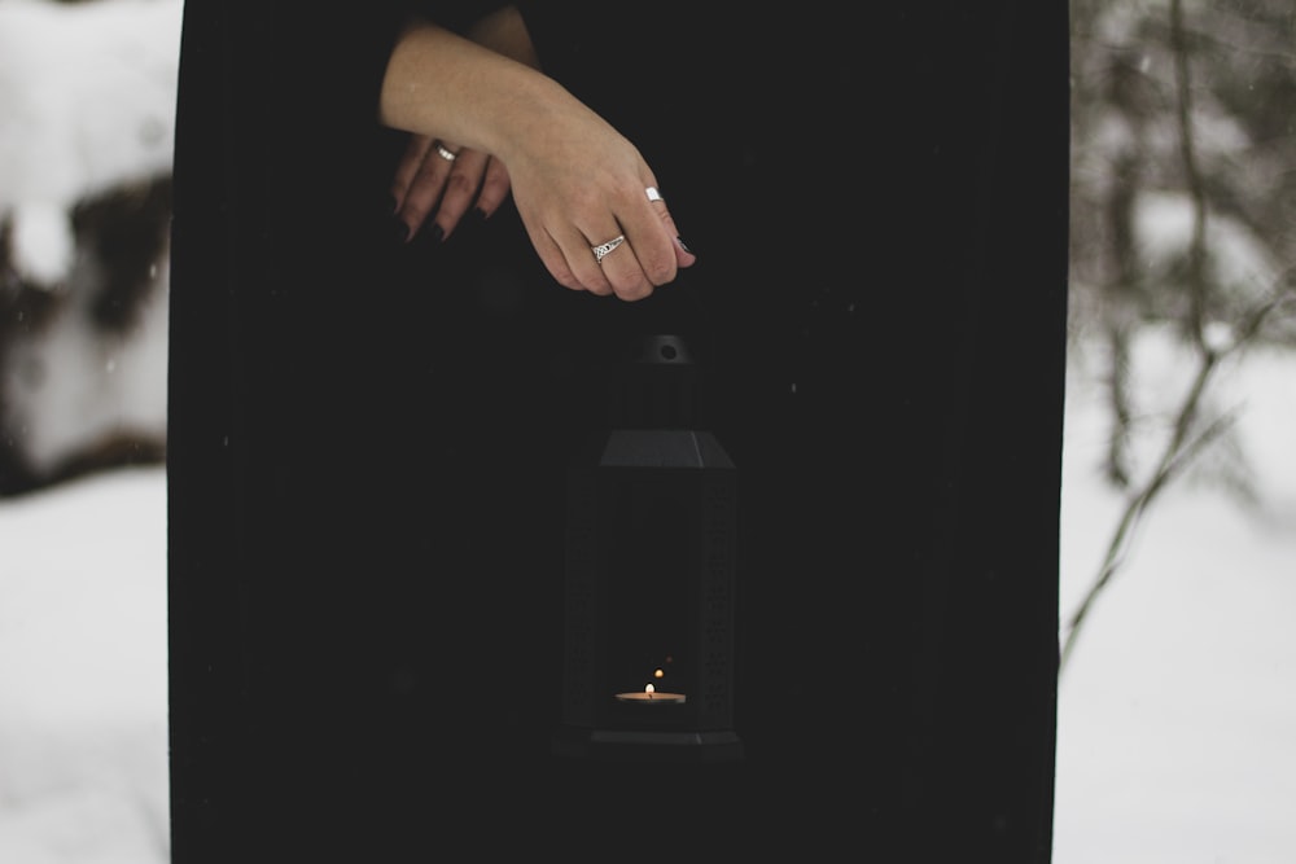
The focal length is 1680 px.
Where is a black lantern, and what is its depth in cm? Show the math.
Location: (651, 577)
Edges: (647, 755), (659, 336)
Apparent size = √((659 - 647)² + (755 - 336)²) = 419 px
True size ≈ 23.0 cm
Distance = focal length × true size / apparent size = 1680 × 23.0 / 419 = 92.2 cm
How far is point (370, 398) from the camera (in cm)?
97.7
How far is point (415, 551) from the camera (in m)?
0.98
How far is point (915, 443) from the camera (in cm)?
100.1
